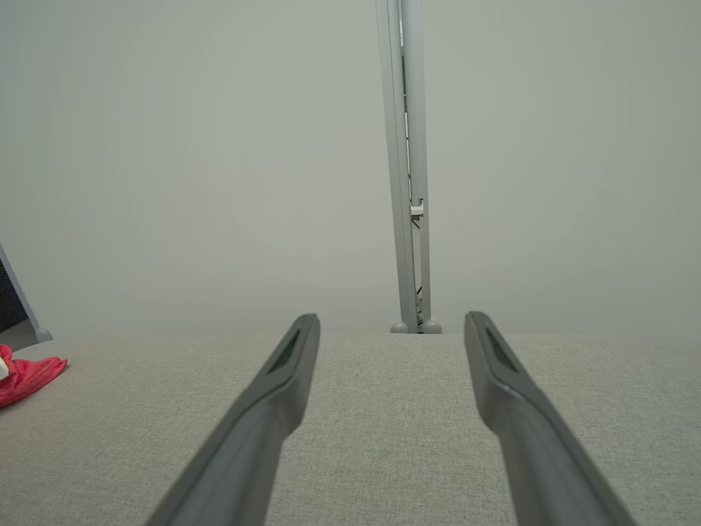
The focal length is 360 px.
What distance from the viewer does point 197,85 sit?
2.342 feet

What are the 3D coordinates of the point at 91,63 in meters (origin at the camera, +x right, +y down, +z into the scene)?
(-0.492, -0.379, 0.747)

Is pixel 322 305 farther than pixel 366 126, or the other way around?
pixel 322 305

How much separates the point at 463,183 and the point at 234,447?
65.9cm

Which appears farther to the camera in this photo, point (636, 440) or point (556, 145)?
point (556, 145)

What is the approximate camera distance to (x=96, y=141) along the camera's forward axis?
79.5 centimetres

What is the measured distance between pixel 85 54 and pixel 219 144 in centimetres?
30.2

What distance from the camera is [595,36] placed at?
21.10 inches

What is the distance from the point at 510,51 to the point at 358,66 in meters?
0.251

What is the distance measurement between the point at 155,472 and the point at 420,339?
0.315 meters

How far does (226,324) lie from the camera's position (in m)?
0.866

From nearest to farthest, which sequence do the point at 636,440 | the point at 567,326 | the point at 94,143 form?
the point at 636,440, the point at 567,326, the point at 94,143

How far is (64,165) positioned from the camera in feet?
2.721

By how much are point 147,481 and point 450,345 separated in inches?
13.16

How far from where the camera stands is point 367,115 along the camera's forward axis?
0.658m

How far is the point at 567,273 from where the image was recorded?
0.649m

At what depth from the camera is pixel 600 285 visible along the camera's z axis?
63.8cm

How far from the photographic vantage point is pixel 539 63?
56.8cm

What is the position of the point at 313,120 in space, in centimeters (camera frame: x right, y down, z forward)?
(-6.6, -25.7, 68.4)

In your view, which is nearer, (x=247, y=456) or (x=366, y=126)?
(x=247, y=456)

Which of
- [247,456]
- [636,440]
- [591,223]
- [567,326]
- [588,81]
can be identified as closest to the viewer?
[247,456]

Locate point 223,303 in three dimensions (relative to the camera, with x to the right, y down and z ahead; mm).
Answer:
(-290, 95, 851)

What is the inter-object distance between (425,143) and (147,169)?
0.566m
